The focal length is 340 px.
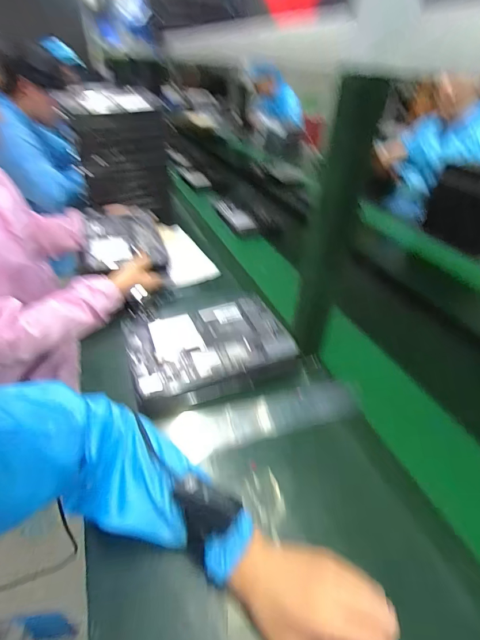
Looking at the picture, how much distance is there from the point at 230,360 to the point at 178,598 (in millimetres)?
294

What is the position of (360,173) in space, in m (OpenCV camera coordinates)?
(0.468, -0.571, 1.320)

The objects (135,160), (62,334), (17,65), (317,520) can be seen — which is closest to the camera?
(317,520)

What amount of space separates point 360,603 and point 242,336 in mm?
370

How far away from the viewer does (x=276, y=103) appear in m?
2.494

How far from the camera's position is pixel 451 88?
126.4cm

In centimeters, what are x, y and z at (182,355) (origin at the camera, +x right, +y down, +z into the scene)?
(-9.3, 5.8, 54.3)

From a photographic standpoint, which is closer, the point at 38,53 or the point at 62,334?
the point at 62,334

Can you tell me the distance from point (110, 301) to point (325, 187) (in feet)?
3.549

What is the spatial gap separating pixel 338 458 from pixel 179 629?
24.4cm

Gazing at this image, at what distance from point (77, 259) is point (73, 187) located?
0.465 metres

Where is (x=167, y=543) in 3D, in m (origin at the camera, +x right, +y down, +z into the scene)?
(-0.075, 0.234, 0.354)

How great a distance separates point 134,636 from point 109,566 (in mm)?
72

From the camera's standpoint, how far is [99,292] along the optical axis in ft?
2.188

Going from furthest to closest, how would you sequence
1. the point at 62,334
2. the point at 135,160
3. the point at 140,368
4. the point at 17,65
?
the point at 17,65, the point at 135,160, the point at 62,334, the point at 140,368

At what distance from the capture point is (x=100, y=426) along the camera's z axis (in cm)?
39.3

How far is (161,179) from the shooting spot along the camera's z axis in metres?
1.049

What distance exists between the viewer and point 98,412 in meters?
0.405

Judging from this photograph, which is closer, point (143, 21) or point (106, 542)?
point (106, 542)

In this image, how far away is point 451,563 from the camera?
1.096ft

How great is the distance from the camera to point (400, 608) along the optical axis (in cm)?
32.0

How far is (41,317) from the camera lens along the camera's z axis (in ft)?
2.081
